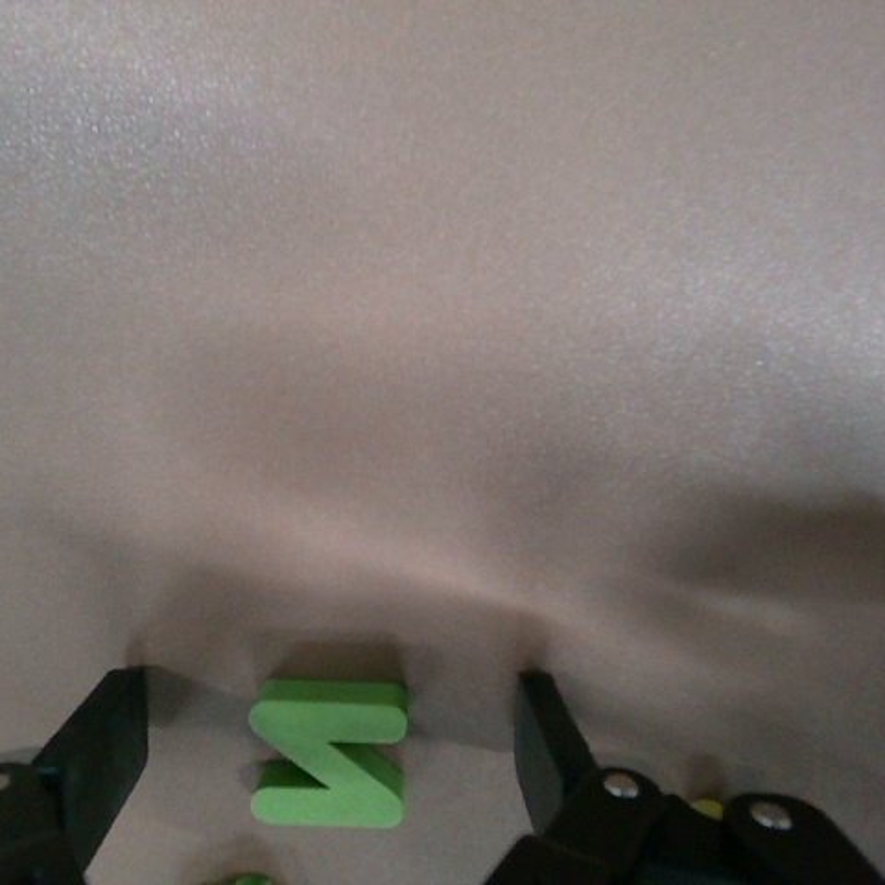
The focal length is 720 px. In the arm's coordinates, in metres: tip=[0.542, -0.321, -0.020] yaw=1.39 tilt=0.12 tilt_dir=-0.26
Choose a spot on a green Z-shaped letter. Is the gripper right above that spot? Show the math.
Green Z-shaped letter: pixel (334, 782)
Going straight down, the gripper lands at: (329, 720)
Offset right in the image: about 0.002 m
Offset up in the image: about -0.002 m
Image right, in the arm's axes = (cos(yaw), sin(yaw)) = (cos(1.39), sin(1.39)) = (0.180, 0.984)
Image up, in the arm's axes = (-sin(yaw), cos(yaw)) = (-0.984, 0.180)
Move = offset right * image right + offset up * image up = 0.002 * (0.180, 0.984) + (-0.002) * (-0.984, 0.180) = (0.002, 0.002) m
New position = tip + move = (0.542, -0.321) + (0.002, 0.002) = (0.544, -0.319) m
Distance to move = sqrt(0.002^2 + 0.002^2) = 0.003 m
Lined up (within 0.02 m)? 0.003 < 0.02, so yes
